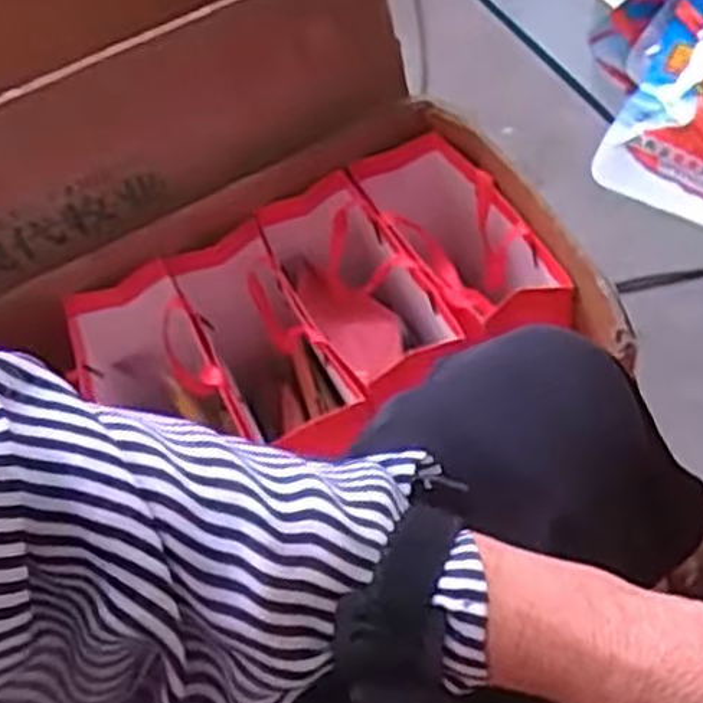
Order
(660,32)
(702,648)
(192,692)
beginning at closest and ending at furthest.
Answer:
1. (702,648)
2. (192,692)
3. (660,32)

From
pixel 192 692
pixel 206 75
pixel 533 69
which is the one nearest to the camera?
pixel 192 692

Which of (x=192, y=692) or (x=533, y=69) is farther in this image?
(x=533, y=69)

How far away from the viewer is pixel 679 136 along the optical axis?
1.501 feet

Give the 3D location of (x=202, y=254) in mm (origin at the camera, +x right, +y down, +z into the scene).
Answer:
(-118, -79, 827)

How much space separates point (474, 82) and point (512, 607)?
1.265 m

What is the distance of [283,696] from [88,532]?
0.084 m

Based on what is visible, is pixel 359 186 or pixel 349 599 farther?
pixel 359 186

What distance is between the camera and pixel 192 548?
0.333 m

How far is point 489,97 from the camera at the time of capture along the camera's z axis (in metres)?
1.477

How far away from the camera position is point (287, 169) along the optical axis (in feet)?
2.733

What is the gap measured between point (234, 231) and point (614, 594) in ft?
1.858

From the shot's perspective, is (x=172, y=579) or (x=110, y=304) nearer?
(x=172, y=579)

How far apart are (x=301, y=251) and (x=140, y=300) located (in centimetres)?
14.7

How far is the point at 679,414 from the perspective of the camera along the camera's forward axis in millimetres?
947

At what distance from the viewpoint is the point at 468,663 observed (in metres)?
0.325

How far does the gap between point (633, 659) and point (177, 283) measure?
1.936 feet

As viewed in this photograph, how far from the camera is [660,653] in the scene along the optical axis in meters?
0.312

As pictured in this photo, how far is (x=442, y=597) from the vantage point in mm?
323

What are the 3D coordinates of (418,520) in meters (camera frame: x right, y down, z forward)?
(0.024, 0.060, 0.353)

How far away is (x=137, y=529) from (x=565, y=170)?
3.081 feet

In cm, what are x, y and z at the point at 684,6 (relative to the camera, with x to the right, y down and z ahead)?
(16.9, -17.6, 48.6)

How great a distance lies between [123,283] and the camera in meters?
0.821
